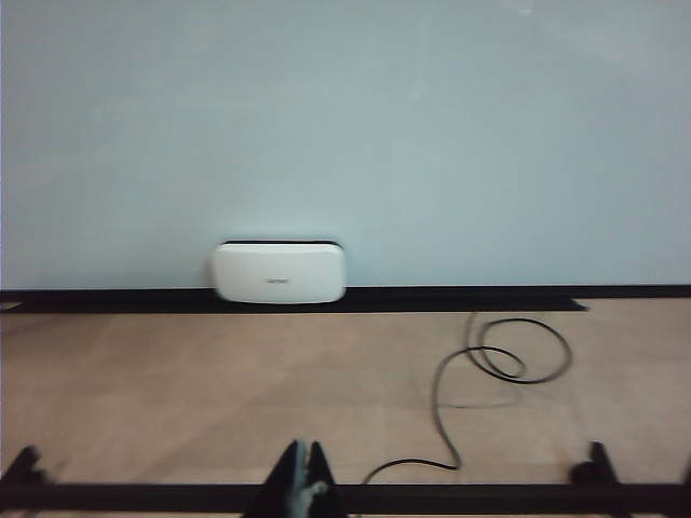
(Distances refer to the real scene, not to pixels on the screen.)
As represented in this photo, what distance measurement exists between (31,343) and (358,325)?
1.048 meters

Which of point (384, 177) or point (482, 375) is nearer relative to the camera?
point (384, 177)

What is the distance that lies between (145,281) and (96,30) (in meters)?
0.248

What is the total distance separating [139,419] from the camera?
50.06 inches

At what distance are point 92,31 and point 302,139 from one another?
0.629ft

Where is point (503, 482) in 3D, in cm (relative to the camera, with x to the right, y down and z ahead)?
(32.2, 47.8, 104.5)

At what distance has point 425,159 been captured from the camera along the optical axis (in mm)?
439

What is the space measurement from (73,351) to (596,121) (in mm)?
1594

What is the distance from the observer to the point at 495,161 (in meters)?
0.435

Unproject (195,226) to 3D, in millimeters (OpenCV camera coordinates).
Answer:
(-156, -32, 494)

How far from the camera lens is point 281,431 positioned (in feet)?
3.953

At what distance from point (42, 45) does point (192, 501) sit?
60.6 cm

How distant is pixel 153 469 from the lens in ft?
3.723

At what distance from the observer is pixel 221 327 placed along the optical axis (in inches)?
61.96

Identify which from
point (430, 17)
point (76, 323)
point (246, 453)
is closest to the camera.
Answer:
point (430, 17)

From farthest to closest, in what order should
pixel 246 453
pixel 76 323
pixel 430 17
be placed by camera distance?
pixel 76 323 > pixel 246 453 > pixel 430 17

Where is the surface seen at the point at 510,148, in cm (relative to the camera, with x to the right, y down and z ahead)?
(13.7, -9.5, 42.7)

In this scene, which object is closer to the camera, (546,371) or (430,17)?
(430,17)

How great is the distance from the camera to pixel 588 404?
1.214 m

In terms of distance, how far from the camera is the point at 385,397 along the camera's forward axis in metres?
1.271

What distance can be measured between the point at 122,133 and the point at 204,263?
0.484 feet

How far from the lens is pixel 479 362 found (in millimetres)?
1362

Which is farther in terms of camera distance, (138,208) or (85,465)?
(85,465)
